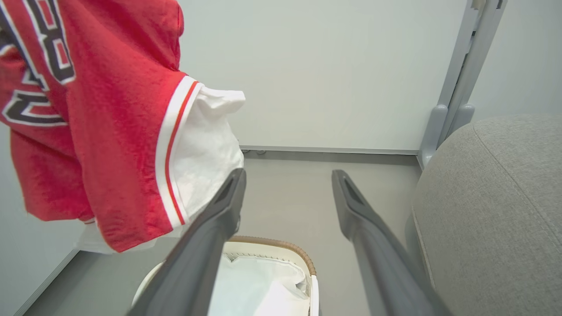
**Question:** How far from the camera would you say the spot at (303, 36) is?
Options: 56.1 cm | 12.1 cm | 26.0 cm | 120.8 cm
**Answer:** 56.1 cm

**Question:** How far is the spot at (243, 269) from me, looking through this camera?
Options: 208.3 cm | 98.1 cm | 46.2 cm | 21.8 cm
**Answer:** 46.2 cm

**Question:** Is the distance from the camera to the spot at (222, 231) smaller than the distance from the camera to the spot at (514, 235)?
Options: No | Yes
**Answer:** Yes

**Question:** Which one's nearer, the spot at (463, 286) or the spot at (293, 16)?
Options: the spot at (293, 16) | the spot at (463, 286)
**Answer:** the spot at (463, 286)

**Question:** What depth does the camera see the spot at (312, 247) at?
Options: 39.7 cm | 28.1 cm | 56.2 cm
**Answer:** 56.2 cm

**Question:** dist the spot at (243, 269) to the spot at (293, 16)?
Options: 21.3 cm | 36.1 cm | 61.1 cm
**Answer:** 61.1 cm

